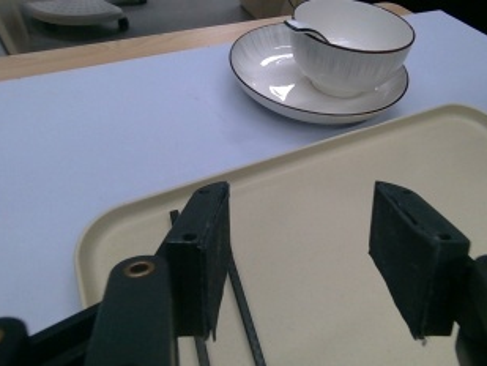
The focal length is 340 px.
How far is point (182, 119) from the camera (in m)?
0.317
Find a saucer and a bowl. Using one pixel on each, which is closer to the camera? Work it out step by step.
Saucer: at (271, 79), depth ~ 35.9 cm
Bowl: at (350, 63), depth ~ 28.6 cm
Compare the depths: 28.6 < 35.9
Closer to the camera: bowl
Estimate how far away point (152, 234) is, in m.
0.229
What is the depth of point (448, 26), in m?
0.510
